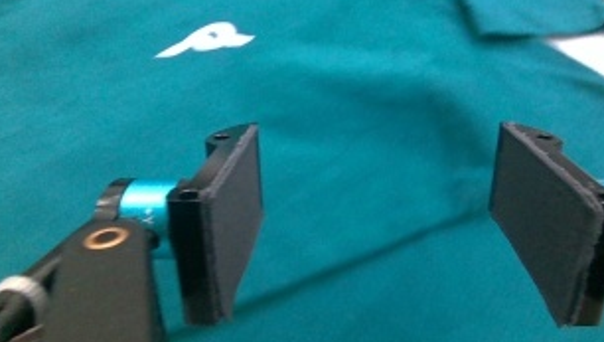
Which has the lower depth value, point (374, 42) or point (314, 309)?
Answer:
point (314, 309)
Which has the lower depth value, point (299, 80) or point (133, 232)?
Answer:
point (133, 232)
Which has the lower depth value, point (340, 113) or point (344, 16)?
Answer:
point (340, 113)
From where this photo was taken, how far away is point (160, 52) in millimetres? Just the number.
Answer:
203
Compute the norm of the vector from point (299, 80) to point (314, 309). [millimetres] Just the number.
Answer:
103
